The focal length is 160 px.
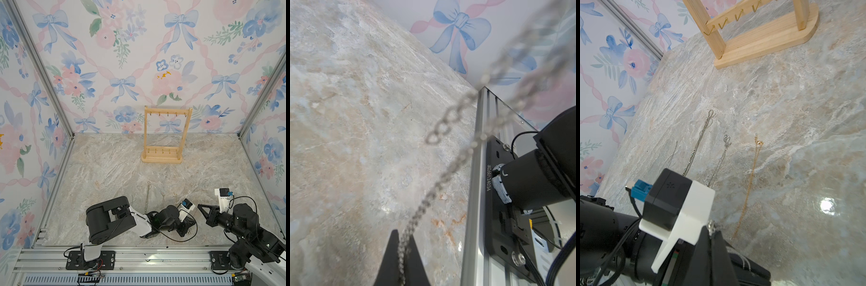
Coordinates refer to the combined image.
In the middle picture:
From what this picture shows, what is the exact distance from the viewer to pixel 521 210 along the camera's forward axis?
0.788 ft

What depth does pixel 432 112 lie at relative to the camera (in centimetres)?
26.6

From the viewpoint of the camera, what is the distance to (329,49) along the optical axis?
197mm

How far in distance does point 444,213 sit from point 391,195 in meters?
0.065

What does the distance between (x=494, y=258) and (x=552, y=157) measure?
0.120 meters

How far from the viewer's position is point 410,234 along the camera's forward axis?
14.1cm

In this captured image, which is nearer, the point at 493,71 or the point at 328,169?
the point at 328,169

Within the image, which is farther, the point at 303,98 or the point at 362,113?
the point at 362,113

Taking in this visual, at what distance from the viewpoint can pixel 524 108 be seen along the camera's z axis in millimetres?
502

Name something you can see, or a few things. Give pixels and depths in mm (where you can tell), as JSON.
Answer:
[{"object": "necklace", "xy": [449, 119]}, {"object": "aluminium rail", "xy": [478, 198], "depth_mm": 226}]

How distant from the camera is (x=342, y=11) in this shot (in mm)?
263

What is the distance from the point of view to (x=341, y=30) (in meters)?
0.233

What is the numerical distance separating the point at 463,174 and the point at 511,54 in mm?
340

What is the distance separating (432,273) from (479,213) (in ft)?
0.319

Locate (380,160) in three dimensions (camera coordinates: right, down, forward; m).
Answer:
(-0.056, 0.018, 0.160)

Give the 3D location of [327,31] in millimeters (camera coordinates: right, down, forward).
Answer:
(-155, -154, 211)

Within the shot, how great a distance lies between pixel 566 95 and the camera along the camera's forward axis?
1.522 feet
